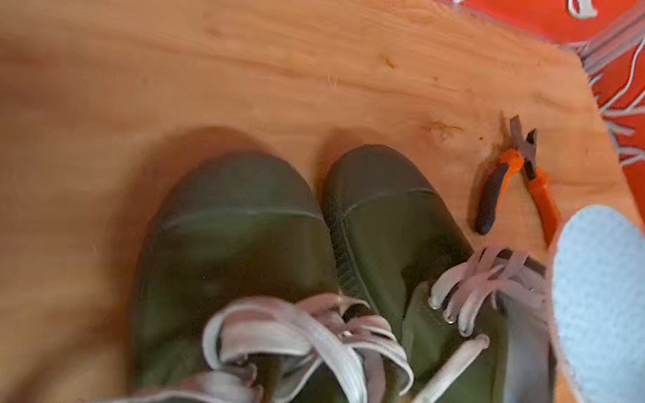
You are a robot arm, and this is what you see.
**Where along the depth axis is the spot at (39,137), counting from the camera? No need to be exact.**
11 inches

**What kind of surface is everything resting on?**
It's a light brown surface with a wood-grain look.

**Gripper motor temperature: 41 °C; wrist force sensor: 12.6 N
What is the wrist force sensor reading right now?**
12.6 N

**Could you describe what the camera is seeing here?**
A pair of dark green shoes with pale laces sits side by side, with their rounded toes pointing away from the camera. To their right is a pair of pliers with orange and black handles, and a pale, rounded object pokes in at the right edge. Something bright red-orange shows in the top right corner, with white cord-like strands near it.

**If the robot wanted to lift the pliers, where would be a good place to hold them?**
By the padded handles.

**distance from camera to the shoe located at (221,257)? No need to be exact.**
10 inches

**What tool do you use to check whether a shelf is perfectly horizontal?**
A spirit level.

